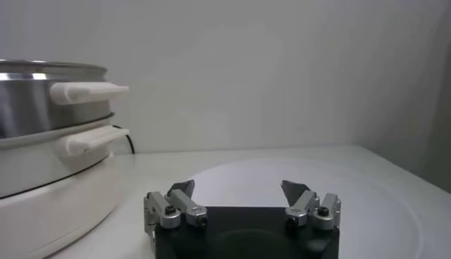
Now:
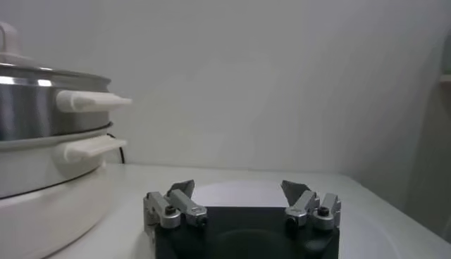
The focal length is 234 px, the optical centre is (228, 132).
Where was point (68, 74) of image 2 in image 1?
[60, 66]
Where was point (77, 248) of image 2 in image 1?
[93, 237]
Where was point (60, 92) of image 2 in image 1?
[53, 85]
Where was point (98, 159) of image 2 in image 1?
[104, 149]
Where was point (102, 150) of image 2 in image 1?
[103, 141]
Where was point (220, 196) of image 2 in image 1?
[229, 177]
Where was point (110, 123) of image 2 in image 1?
[112, 113]
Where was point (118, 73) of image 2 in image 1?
[118, 63]
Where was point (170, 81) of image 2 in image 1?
[170, 66]
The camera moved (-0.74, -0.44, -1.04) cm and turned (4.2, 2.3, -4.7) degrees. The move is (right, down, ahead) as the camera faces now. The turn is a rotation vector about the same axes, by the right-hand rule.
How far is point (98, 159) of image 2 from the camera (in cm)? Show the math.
Same point in image 1: (104, 149)
Lens distortion: small
With the camera's turn undone = (104, 149) rotated by (-4.2, -2.3, 4.7) degrees = (89, 156)
Shift in x = 89 − 98 = -9 px, too small to triangulate
Depth ≈ 33.1 cm
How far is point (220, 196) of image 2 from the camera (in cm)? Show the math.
Same point in image 1: (229, 177)
Lens distortion: small
With the camera's turn undone = (229, 177) rotated by (-4.2, -2.3, 4.7) degrees = (215, 195)
Shift in x = 215 − 220 = -5 px, too small to triangulate
Depth ≈ 43.0 cm
